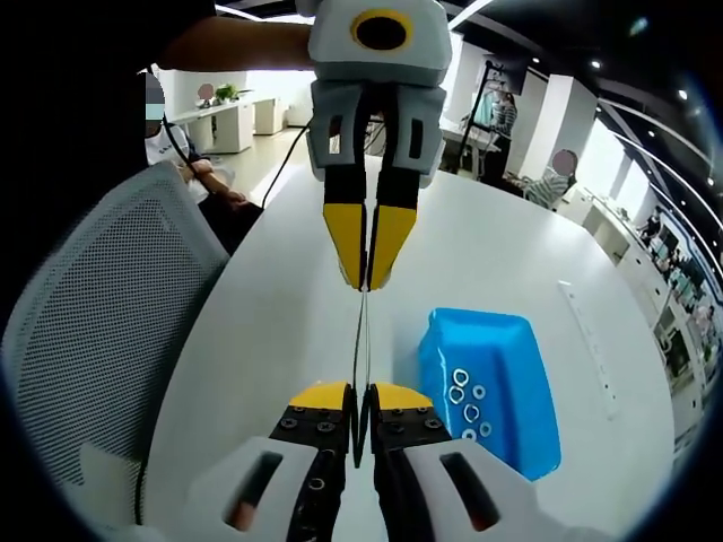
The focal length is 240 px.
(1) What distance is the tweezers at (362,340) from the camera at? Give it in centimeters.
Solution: about 23.2 centimeters
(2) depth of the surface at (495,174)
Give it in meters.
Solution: about 2.018 meters
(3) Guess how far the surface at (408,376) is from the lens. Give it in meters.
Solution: about 0.210 meters
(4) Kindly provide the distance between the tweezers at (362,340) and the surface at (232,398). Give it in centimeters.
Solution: about 13.8 centimeters
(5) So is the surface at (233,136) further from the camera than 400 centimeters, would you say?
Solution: no
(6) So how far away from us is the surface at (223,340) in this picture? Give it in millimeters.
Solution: about 202 millimeters
